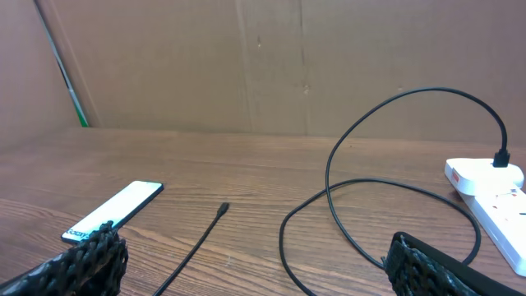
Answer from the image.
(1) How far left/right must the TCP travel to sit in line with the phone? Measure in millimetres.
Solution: 239 mm left
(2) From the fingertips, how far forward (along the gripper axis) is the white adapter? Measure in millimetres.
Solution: roughly 215 mm
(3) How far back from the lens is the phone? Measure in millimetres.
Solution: roughly 441 mm
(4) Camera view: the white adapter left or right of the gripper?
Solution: right
